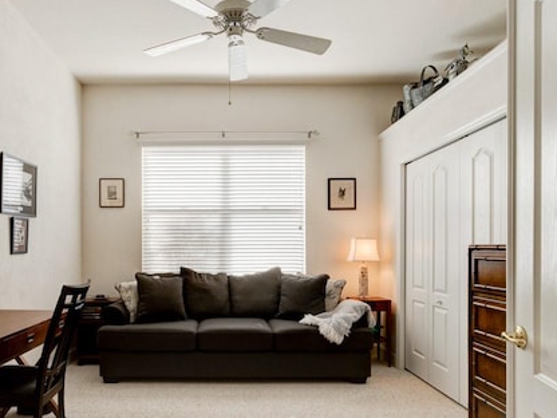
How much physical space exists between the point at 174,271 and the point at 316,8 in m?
2.93

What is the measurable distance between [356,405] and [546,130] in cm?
278

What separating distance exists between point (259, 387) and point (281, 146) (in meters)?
2.56

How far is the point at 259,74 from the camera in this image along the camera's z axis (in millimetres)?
4984

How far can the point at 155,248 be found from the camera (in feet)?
16.8

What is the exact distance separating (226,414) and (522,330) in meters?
2.39

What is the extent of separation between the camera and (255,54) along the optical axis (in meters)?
4.44

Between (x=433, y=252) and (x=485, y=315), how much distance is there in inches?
72.9

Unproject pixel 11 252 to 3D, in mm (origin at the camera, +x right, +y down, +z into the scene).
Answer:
(-1912, 309, 3315)

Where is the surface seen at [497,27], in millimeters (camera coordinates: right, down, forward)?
(1638, -1365, 3983)

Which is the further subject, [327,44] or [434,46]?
[434,46]

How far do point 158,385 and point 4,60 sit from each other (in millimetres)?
2709

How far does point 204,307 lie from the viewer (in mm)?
4550

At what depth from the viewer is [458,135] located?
376cm

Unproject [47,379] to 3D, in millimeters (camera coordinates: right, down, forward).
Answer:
(-1192, 881, 2375)

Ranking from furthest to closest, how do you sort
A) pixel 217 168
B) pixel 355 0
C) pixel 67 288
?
pixel 217 168
pixel 355 0
pixel 67 288

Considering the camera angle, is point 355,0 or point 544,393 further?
point 355,0

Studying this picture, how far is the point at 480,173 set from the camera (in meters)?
3.52

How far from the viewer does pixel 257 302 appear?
467 cm

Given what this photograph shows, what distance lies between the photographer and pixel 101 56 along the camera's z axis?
4.35 meters

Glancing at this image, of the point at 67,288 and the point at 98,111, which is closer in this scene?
the point at 67,288

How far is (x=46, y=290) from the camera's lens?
394 centimetres

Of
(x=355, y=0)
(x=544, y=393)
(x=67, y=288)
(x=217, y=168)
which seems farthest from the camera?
(x=217, y=168)
